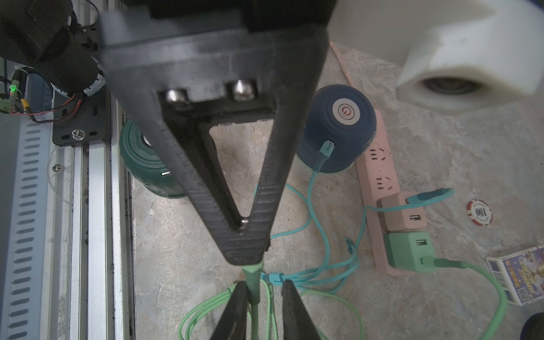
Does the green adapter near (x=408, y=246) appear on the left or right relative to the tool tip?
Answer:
right
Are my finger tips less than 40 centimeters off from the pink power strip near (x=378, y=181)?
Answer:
yep
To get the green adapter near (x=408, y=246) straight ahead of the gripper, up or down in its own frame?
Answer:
down
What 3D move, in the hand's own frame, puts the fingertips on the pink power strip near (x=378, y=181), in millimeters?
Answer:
167 millimeters to the right / 38 millimeters down / 188 millimeters forward
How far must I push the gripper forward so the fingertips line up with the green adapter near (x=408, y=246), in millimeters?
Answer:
101 millimeters
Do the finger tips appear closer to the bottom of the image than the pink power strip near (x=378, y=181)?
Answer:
yep
